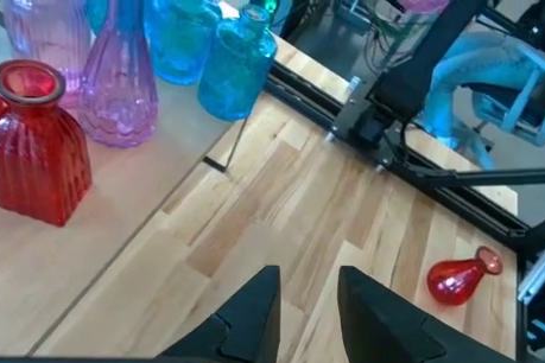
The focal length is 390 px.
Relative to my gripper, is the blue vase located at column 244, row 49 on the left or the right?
left
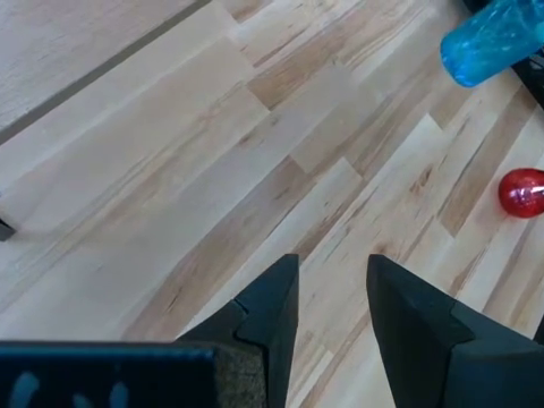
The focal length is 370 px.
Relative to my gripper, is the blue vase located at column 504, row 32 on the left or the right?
right
